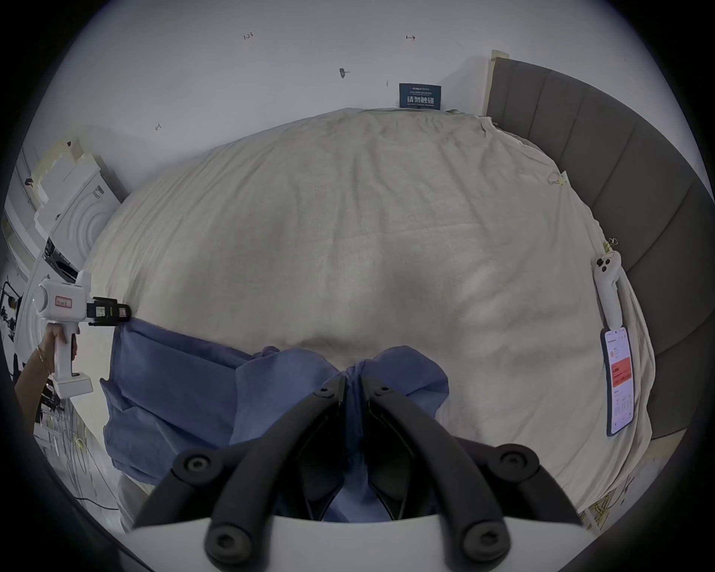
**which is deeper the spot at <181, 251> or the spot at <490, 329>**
spot at <181, 251>

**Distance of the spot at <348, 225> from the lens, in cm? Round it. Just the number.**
29

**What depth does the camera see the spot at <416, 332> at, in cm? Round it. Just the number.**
21

